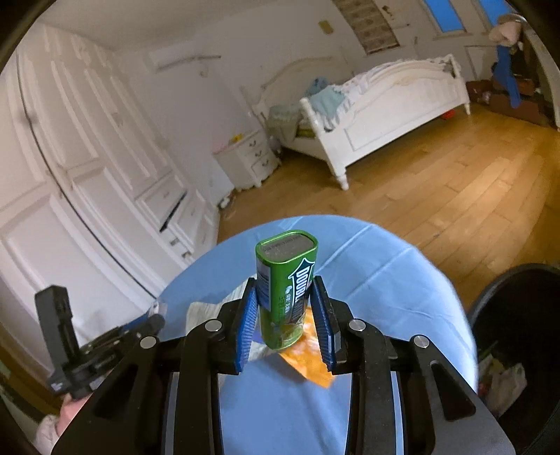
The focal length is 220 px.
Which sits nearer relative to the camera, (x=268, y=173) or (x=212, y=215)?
(x=212, y=215)

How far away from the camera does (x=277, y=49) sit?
2.488m

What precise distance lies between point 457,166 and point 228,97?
117.18 inches

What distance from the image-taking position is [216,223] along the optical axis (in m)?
2.195

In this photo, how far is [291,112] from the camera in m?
1.991

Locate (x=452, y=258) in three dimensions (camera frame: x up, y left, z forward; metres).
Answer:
(-0.105, -0.708, 0.693)

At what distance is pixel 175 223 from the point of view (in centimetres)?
118.1

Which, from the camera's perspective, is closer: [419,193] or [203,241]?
[419,193]

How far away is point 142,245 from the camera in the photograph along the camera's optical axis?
0.900m

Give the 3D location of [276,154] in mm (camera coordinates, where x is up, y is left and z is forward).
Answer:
(1076, 69, 2858)

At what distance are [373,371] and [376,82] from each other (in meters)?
1.733

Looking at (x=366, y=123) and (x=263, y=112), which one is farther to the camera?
(x=263, y=112)

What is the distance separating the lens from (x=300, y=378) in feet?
0.587

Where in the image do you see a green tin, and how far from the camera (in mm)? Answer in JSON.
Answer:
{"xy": [285, 280], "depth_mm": 101}

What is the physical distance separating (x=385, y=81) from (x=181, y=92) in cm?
241.7

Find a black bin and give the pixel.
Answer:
[518,315]

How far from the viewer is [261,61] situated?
8.395 feet

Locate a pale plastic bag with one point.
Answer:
[504, 382]

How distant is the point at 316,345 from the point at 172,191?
1.660 metres

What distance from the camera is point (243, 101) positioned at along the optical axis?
2.813 metres
